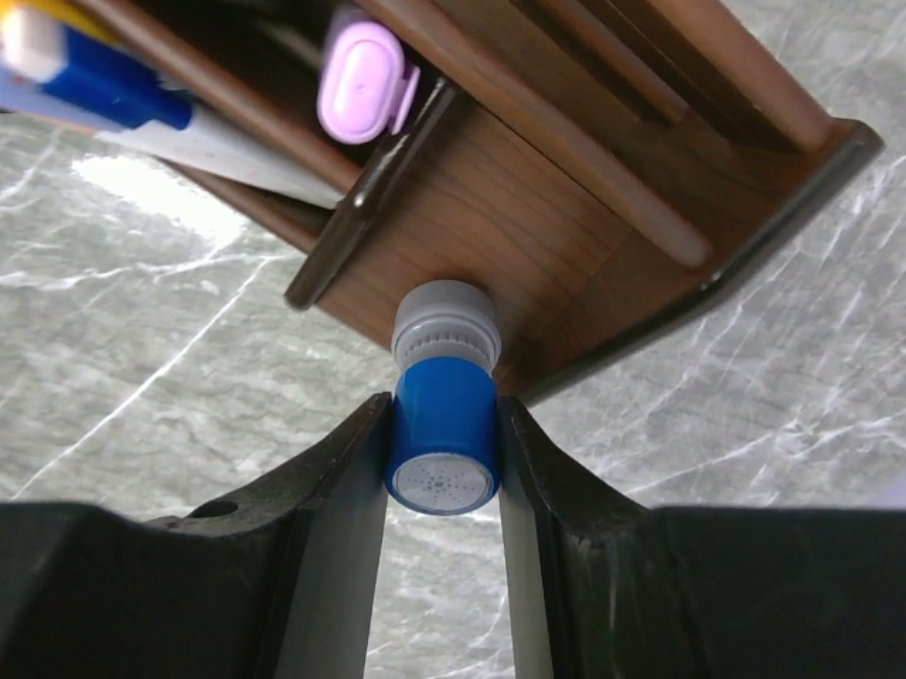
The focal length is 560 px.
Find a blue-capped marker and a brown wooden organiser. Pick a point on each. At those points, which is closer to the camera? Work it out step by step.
Blue-capped marker: pixel (442, 470), depth ≈ 12.4 cm
Brown wooden organiser: pixel (640, 92), depth ≈ 18.9 cm
Depths: 12.4 < 18.9
Answer: blue-capped marker
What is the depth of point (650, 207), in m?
0.127
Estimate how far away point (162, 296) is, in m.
0.267
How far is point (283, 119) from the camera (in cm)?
13.9
